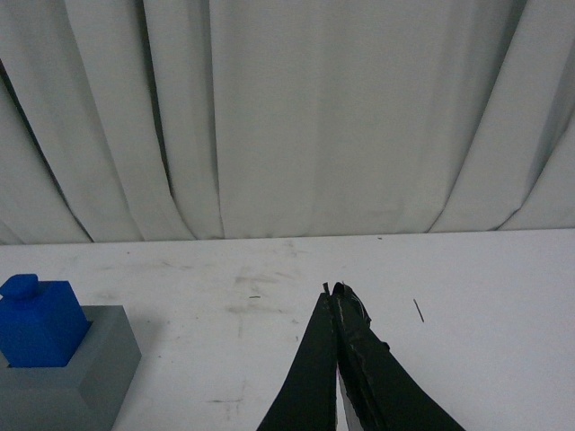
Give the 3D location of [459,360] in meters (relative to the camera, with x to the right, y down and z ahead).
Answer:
(0.190, 0.156, 0.393)

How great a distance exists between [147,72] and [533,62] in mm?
453

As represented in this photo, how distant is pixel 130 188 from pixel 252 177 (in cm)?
17.1

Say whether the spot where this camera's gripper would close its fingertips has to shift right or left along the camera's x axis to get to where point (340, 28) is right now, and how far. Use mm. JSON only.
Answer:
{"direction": "right", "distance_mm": 50}

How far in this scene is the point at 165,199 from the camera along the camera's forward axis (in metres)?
0.51

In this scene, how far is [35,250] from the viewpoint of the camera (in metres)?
0.57

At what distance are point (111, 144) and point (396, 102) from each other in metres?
0.36

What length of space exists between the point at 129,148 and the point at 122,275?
7.40 inches

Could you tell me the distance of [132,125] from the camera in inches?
17.06

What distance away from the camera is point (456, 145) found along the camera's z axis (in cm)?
49.2

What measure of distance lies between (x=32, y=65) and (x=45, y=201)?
199mm

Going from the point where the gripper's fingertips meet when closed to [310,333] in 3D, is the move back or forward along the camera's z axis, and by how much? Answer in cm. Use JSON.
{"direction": "back", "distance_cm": 2.0}

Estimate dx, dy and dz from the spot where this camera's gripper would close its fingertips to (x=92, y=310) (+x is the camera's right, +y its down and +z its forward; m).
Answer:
(-0.199, 0.066, 0.248)

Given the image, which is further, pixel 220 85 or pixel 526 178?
pixel 526 178

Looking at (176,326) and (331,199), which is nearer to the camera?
(176,326)

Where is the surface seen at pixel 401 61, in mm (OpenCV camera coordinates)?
(132, -186, 416)

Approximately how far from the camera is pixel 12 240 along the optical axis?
57.2 centimetres

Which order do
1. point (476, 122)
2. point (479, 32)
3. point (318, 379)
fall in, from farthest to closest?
point (476, 122)
point (479, 32)
point (318, 379)

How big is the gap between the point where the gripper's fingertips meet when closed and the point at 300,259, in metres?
0.44

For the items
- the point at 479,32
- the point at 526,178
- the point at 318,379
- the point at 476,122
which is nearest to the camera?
the point at 318,379

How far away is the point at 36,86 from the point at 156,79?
0.459 ft

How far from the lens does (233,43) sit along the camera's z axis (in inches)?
15.15

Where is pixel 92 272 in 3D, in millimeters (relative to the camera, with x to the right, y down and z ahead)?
(-289, 78, 524)

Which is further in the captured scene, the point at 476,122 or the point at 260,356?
the point at 476,122

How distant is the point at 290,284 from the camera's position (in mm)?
496

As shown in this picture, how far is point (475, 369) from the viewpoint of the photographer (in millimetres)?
383

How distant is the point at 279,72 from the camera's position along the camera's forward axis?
41.1 cm
